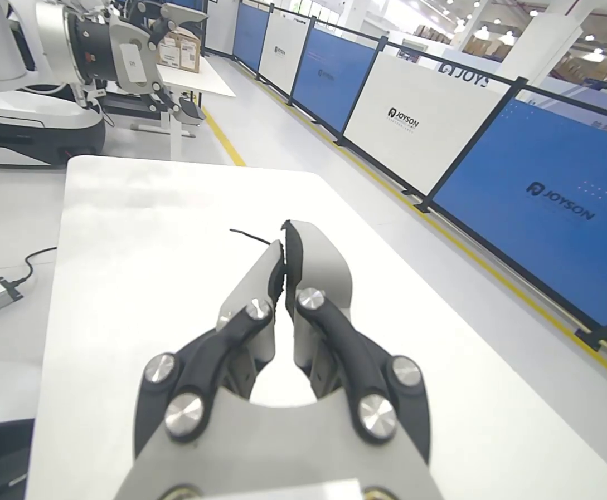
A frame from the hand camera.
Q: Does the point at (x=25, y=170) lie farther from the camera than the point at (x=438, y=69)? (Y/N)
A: N
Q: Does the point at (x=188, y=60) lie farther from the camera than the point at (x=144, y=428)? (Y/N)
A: Y
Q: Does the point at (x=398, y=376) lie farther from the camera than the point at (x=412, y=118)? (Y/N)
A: N
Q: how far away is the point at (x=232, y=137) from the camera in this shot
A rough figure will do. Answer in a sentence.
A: The point at (x=232, y=137) lies at roughly 7 ft from the camera.
